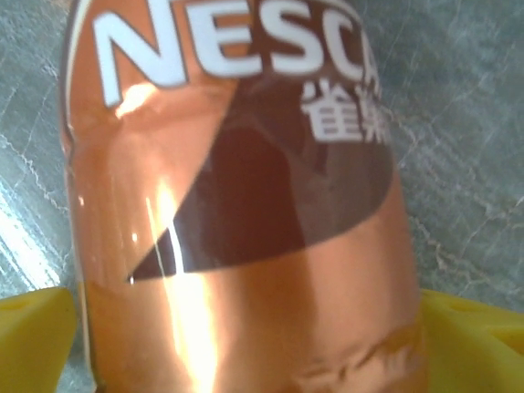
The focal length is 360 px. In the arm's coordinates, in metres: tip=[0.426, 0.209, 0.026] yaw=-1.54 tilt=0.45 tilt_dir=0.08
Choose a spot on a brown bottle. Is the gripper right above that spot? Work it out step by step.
Brown bottle: pixel (245, 252)
Spot straight below the gripper: (237, 296)
Gap right in the image ≈ 0.002 m
Gap up in the image ≈ 0.027 m
Image right, in the arm's axes = (cos(yaw), sin(yaw)) = (cos(-1.54), sin(-1.54)) = (0.031, -1.000)
Image up, in the arm's axes = (-sin(yaw), cos(yaw)) = (1.000, 0.031)
Move = gap right × image right + gap up × image up = 0.002 × (0.031, -1.000) + 0.027 × (1.000, 0.031) = (0.027, -0.001) m
Target = tip + move = (0.426, 0.209) + (0.027, -0.001) = (0.453, 0.208) m
Length of the move = √(0.027² + (-0.001)²) = 0.027 m
Lined up (within 0.02 m)? 0.027 ≥ 0.02, so no
